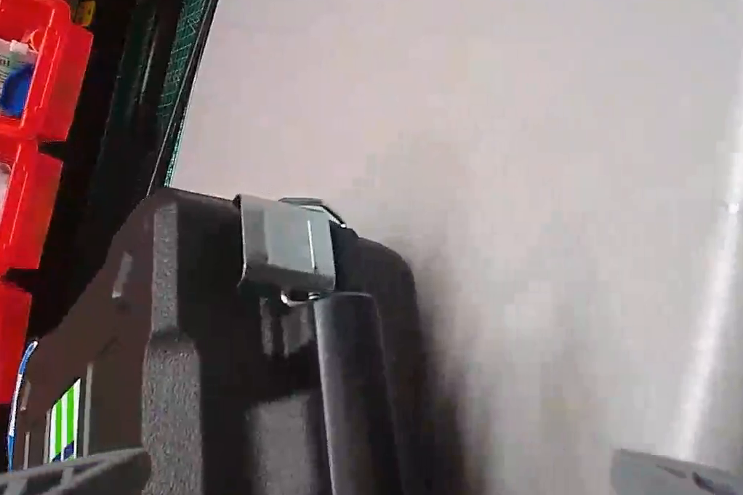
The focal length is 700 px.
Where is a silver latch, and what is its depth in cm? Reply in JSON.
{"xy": [283, 236], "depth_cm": 23.3}
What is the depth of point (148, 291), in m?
0.221
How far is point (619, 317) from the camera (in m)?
0.215
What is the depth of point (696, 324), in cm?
19.5
